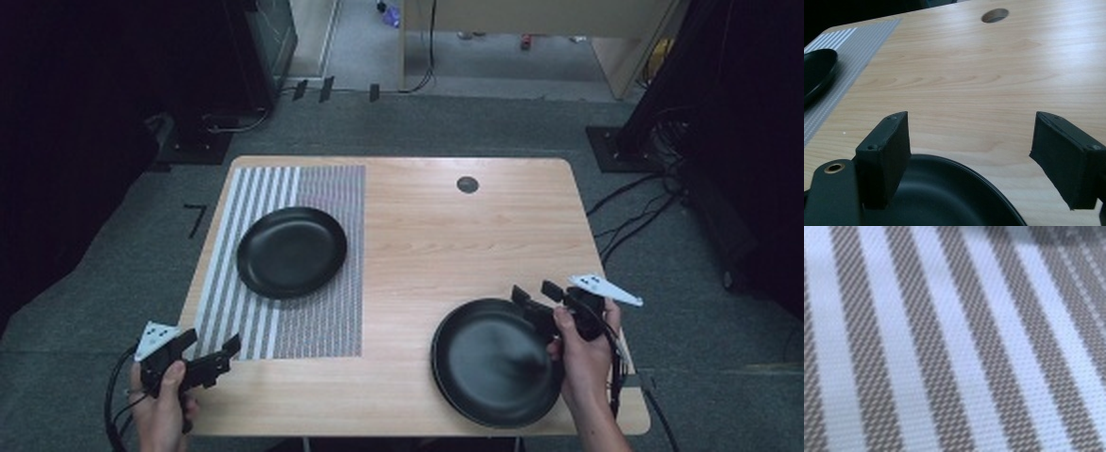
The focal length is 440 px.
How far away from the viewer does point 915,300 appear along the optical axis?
16.4 centimetres

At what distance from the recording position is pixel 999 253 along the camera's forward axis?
18.9 centimetres

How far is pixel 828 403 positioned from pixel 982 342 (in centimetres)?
6.0

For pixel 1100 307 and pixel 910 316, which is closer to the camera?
pixel 910 316

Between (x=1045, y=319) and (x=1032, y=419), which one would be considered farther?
(x=1045, y=319)

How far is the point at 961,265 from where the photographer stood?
0.179m

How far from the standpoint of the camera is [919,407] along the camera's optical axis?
14.4 cm

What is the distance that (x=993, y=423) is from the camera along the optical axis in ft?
0.491

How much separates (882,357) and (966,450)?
0.133ft

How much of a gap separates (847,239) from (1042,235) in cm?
9.1

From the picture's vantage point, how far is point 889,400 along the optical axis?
0.142 metres

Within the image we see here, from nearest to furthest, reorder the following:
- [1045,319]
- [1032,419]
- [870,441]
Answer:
[870,441], [1032,419], [1045,319]

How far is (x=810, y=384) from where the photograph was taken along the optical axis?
13.5 centimetres

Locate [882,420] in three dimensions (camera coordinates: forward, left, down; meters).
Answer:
(0.138, 0.023, 0.026)

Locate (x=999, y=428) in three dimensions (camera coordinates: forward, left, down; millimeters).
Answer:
(149, -14, 29)

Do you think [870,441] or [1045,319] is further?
[1045,319]

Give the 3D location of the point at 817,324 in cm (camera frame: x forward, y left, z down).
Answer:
(14.6, 4.8, -0.5)

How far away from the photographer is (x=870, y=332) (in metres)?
0.151

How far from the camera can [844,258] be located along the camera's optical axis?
162mm

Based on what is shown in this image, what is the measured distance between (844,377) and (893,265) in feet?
0.168

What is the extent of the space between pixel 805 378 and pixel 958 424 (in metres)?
0.052

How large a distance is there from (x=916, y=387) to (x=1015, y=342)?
0.044 m

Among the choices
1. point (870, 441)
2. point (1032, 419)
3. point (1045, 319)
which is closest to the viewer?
point (870, 441)
